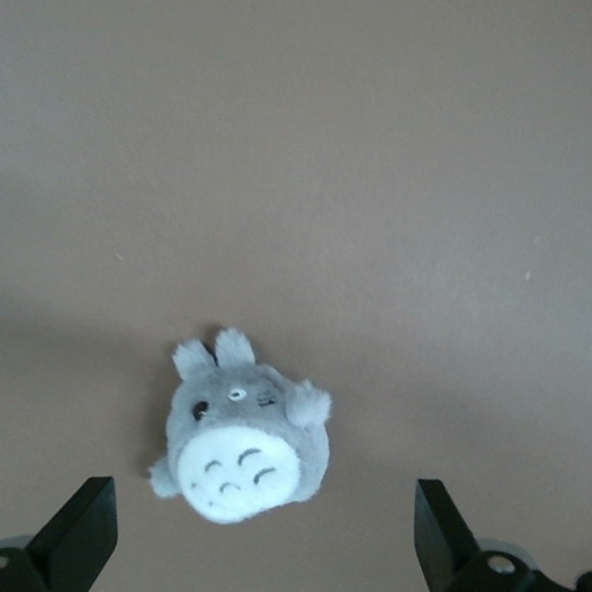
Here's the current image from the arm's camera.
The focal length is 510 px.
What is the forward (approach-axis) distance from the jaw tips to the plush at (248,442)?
about 7.1 cm

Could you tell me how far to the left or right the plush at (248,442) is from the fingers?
left: 1.3 cm

